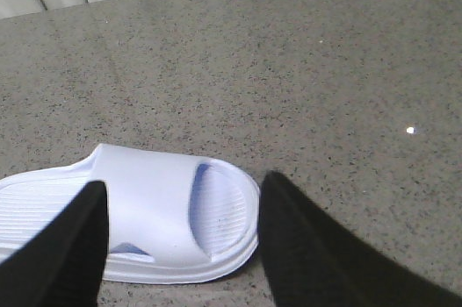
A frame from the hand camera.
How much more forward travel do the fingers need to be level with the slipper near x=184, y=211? 14.4 centimetres
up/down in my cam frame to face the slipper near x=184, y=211 down
